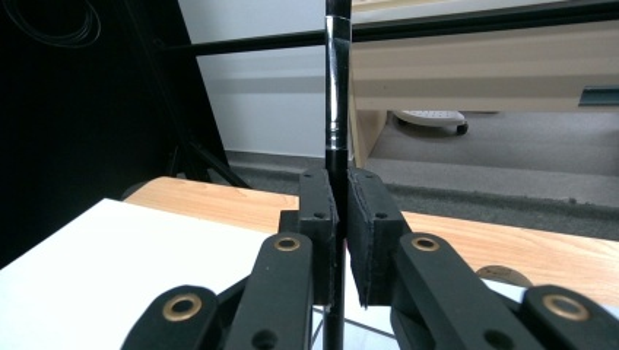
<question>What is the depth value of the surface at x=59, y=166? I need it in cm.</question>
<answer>~111.5cm</answer>
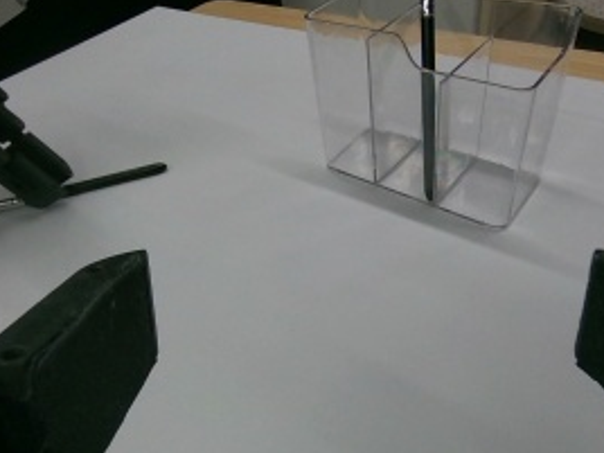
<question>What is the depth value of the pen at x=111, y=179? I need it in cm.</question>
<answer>~35.5cm</answer>
